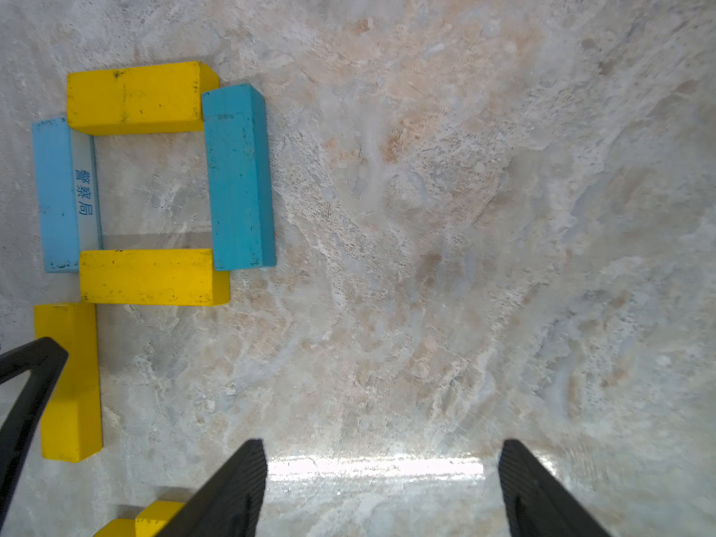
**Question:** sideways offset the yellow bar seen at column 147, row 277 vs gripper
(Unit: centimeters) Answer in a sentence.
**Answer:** The lateral move that lines the hand up with the yellow bar seen at column 147, row 277 is 13.7 centimeters left.

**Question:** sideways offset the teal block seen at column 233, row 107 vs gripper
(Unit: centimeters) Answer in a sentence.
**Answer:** The lateral move that lines the hand up with the teal block seen at column 233, row 107 is 8.2 centimeters left.

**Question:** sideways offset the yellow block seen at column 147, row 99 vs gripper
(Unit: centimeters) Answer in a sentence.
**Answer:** The lateral move that lines the hand up with the yellow block seen at column 147, row 99 is 13.5 centimeters left.

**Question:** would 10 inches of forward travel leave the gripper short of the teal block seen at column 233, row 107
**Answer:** No.

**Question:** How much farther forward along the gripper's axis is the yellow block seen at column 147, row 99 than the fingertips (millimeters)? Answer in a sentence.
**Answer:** Measured along the approach axis, the fingertips are short of the yellow block seen at column 147, row 99 by 134 millimeters.

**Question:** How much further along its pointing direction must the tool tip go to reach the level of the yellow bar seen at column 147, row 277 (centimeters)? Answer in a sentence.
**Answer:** To be level with the yellow bar seen at column 147, row 277, the gripper must still advance 9.5 centimeters.

